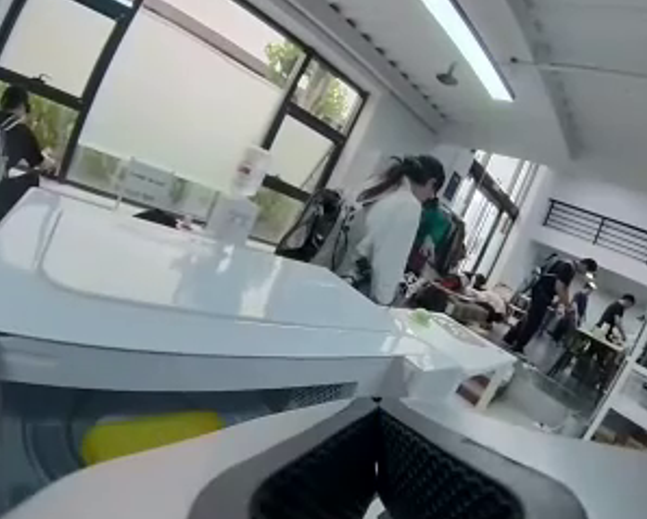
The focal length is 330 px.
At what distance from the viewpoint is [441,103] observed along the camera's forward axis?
372.9cm

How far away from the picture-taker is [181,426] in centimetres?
33.4

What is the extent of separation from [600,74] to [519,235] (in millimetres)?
4007

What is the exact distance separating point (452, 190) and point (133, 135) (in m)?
4.283

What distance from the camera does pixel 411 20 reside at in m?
2.372

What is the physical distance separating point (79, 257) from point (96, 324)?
9.5 cm

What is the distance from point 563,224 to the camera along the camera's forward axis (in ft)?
17.808

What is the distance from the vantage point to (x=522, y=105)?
2777 millimetres

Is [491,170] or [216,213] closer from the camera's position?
[216,213]

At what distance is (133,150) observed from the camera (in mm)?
2768

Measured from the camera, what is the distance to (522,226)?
17.342 feet

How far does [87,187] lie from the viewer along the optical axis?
2673mm

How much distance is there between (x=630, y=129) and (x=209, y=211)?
416.8 cm

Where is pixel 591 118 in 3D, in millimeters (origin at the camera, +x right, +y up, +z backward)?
(2430, 1294, -2253)

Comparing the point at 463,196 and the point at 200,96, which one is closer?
the point at 200,96

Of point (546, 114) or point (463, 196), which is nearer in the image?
point (546, 114)

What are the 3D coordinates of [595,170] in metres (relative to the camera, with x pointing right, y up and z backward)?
(2.880, 0.935, -2.707)

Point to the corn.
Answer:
[146,437]
